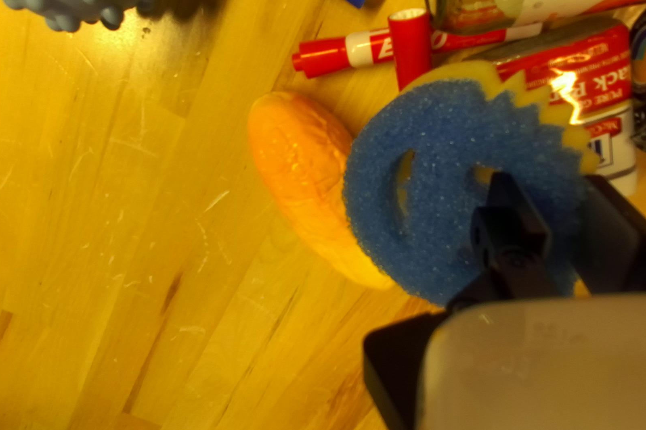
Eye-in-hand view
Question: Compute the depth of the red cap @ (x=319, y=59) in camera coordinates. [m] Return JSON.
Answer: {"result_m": 0.208}

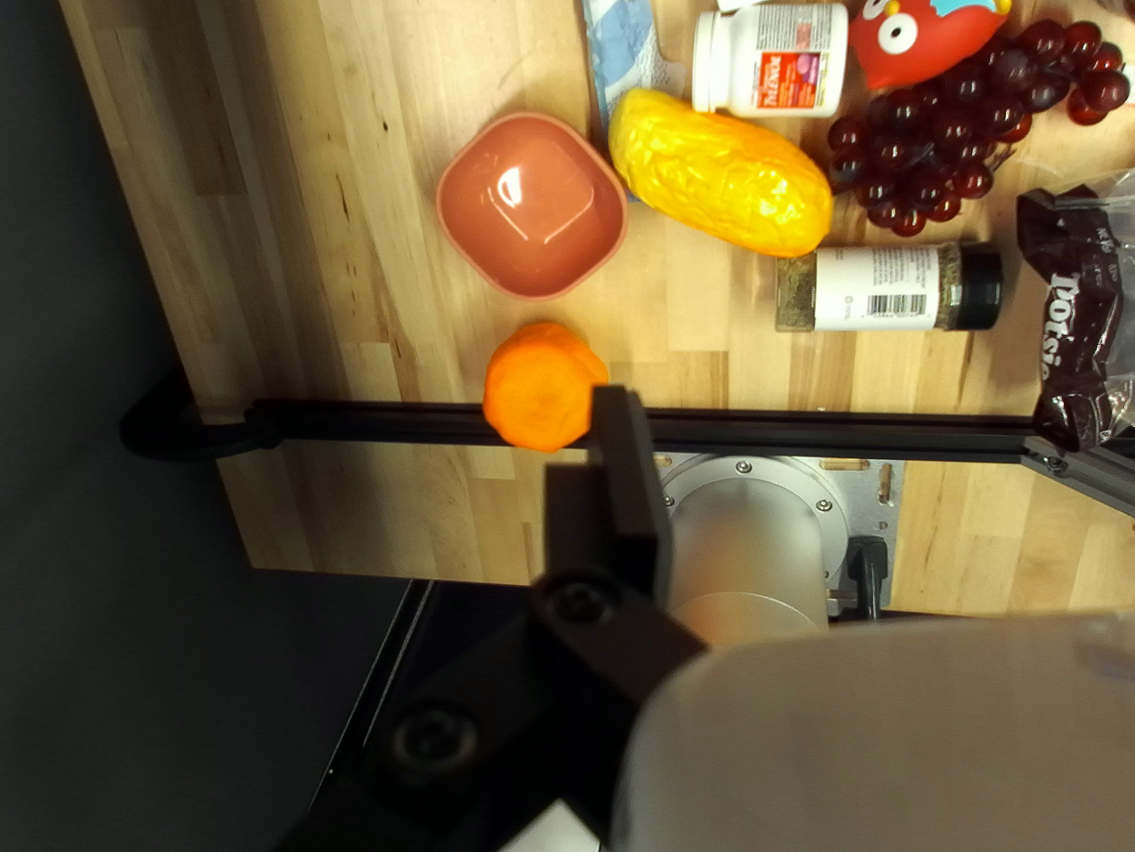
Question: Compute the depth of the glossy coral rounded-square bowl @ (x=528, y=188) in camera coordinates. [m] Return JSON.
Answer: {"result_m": 0.513}

